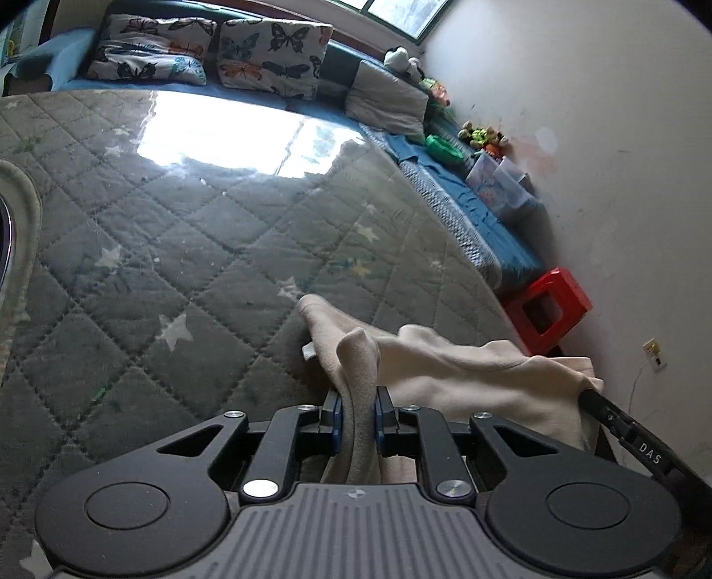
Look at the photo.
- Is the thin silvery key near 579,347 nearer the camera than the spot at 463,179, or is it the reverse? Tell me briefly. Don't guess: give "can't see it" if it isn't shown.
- can't see it
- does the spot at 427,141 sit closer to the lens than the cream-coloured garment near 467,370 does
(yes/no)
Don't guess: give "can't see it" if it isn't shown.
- no
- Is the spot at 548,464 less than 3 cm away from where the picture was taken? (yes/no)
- no
